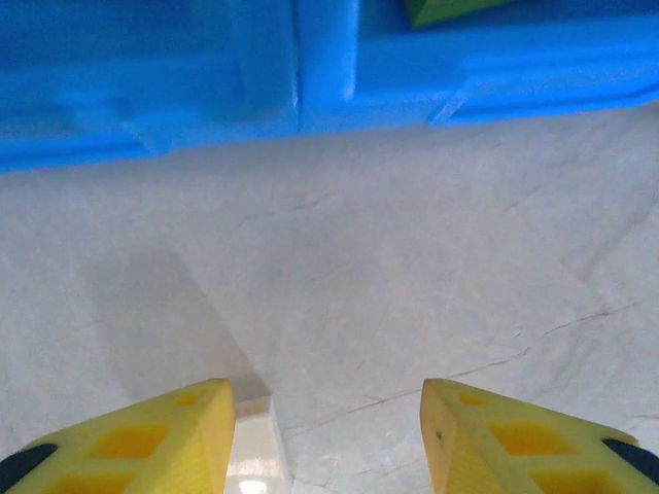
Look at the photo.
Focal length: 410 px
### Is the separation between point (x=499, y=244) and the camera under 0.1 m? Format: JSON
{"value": false}

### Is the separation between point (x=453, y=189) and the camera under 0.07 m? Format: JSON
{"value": false}

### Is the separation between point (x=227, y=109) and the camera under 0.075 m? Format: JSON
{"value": false}

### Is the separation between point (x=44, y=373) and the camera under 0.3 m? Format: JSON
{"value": true}

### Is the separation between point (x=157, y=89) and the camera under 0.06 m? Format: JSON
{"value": false}

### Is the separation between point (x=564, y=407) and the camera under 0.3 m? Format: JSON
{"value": true}

